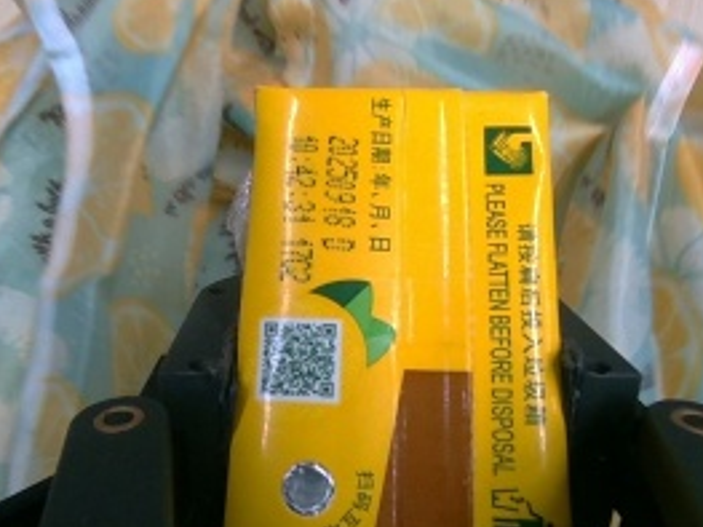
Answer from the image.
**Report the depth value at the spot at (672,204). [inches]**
About 6.5 in from the camera.

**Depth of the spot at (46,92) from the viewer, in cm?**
About 16.8 cm.

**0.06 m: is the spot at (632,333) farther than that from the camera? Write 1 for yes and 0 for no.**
1

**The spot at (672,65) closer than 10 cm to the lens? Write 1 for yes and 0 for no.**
0

